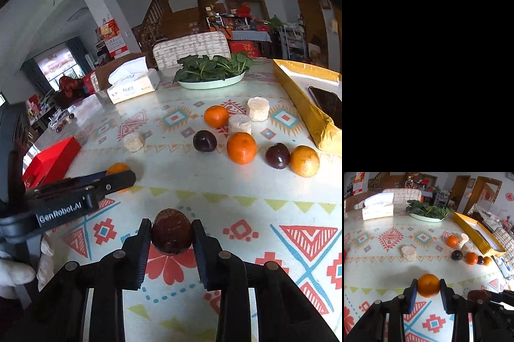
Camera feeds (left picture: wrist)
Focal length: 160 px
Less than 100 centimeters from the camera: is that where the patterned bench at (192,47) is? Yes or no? yes
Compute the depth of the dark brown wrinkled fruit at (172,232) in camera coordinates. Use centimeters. About 10.2 centimeters.
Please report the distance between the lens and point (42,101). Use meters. That's 2.766 meters.
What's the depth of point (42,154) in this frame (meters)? It's about 0.375 meters away.
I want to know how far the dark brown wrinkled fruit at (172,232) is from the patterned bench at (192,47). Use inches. They're about 35.8 inches apart.
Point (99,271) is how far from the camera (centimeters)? About 5.9 centimeters from the camera.
